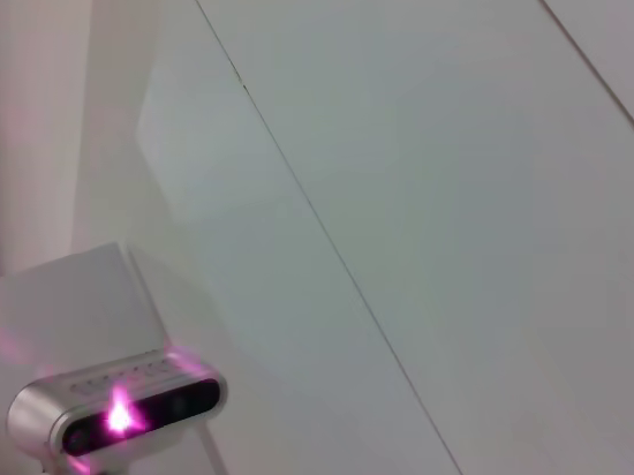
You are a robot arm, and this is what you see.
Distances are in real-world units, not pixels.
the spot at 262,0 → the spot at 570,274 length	42.4 cm
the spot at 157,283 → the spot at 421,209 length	83.0 cm
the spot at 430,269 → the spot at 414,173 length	8.8 cm
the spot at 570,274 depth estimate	49.9 cm
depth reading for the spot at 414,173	60.4 cm
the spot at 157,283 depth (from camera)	133.2 cm
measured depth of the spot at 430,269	62.3 cm
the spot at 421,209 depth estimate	61.0 cm
